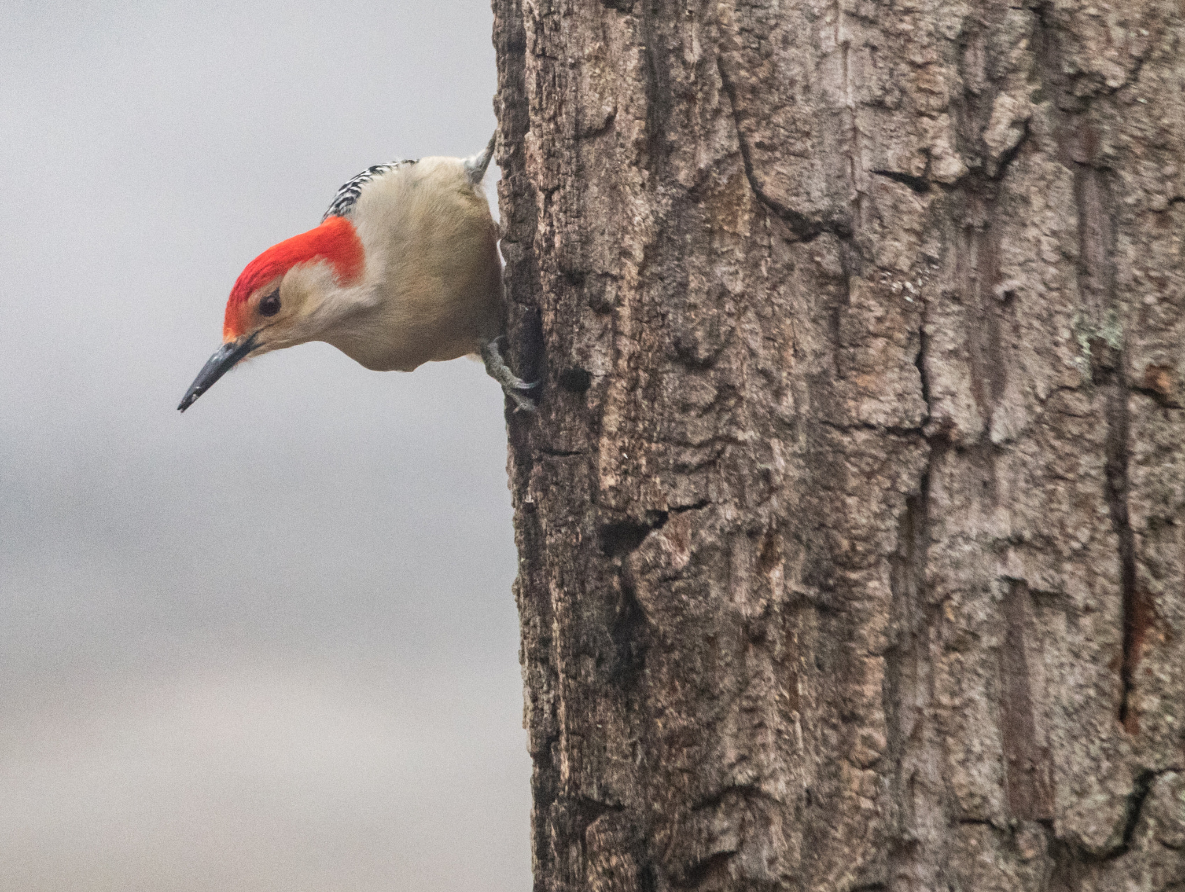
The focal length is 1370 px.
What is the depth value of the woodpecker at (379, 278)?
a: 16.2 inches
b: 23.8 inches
a
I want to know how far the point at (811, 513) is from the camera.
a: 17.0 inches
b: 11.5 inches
b
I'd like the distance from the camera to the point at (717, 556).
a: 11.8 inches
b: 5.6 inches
a
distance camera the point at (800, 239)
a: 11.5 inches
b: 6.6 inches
a
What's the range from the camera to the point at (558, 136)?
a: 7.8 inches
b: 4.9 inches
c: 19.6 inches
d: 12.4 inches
d
